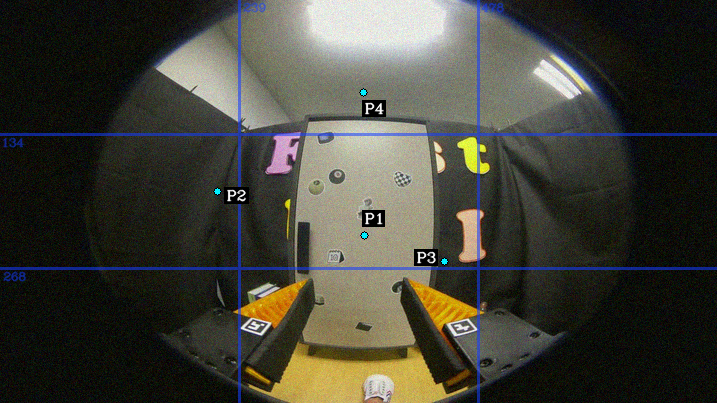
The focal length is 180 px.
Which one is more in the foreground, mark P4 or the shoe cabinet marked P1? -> That would be the shoe cabinet marked P1.
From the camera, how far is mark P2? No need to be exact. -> It's 34in away.
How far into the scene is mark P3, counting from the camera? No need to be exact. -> It's roughly 32in from the lens.
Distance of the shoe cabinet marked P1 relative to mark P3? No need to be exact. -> I get 23in.
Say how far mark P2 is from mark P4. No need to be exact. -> Close to 80in.
